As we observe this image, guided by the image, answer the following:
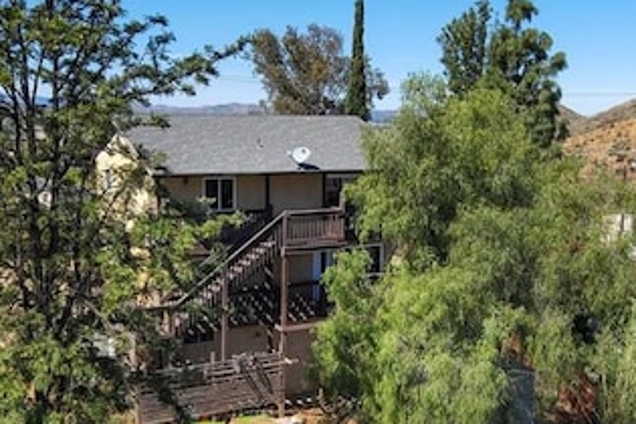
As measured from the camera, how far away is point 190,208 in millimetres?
12702

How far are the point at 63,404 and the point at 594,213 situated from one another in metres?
13.5

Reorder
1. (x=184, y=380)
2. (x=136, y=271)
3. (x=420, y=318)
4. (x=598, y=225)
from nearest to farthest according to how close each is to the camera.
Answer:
(x=136, y=271)
(x=184, y=380)
(x=420, y=318)
(x=598, y=225)

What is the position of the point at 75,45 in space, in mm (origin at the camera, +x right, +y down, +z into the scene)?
(-3641, -2485, 11169)

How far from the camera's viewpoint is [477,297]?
15664mm

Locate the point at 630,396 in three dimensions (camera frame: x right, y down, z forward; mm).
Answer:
(7599, 4496, 17477)

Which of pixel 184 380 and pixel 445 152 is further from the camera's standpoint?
pixel 445 152

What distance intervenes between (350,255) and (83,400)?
762 centimetres

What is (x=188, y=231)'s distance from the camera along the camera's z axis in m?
11.0

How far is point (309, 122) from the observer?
28.3m

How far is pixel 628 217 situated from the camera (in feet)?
66.1

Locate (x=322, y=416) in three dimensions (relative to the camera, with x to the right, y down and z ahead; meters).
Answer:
(0.11, 5.47, 19.14)

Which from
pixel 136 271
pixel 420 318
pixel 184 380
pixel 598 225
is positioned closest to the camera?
pixel 136 271

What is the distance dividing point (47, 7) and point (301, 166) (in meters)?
13.8

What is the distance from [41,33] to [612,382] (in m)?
15.1

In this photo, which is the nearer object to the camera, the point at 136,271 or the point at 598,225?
the point at 136,271

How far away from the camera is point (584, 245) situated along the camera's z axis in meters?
17.8

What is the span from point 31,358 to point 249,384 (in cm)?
1171

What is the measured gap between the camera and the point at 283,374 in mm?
21605

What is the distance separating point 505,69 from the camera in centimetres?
3181

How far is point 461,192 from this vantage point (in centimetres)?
1698

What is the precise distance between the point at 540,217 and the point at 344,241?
22.7ft

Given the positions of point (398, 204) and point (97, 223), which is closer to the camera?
point (97, 223)
